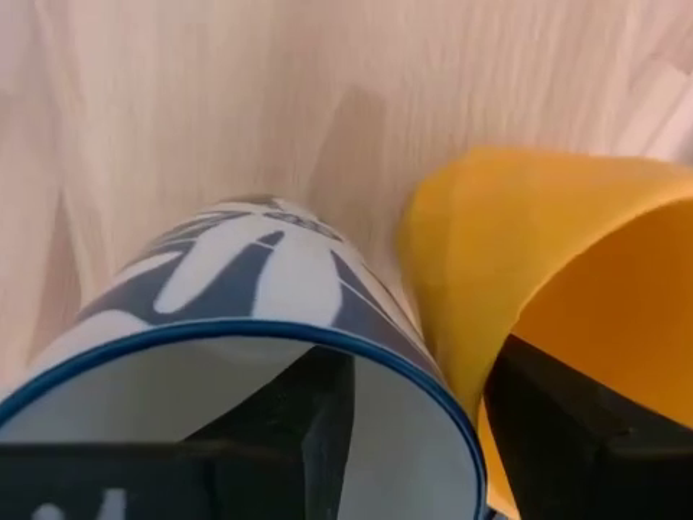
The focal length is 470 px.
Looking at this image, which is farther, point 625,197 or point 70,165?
point 70,165

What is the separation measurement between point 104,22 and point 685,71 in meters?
0.26

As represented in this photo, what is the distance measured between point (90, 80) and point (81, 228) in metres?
0.07

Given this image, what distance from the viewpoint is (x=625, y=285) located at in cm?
14.2

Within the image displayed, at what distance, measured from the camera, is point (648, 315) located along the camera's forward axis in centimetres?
13.5

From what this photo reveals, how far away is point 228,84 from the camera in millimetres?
175

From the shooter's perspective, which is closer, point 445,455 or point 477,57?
point 445,455

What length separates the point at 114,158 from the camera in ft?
0.60

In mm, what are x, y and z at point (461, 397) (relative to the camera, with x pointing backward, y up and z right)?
(-92, -28, 23)

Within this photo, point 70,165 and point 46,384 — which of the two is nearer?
point 46,384

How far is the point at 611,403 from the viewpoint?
0.07 metres

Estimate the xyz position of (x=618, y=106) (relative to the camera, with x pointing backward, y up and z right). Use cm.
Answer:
(-21.1, 7.2, 12.8)

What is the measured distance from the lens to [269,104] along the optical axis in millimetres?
179

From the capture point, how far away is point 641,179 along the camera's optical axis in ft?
0.28

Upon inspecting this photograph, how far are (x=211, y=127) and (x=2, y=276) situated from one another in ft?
0.39

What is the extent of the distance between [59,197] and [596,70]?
23.3cm

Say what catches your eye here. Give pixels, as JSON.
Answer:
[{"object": "orange mug", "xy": [612, 247]}]

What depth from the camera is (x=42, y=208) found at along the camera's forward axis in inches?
8.11
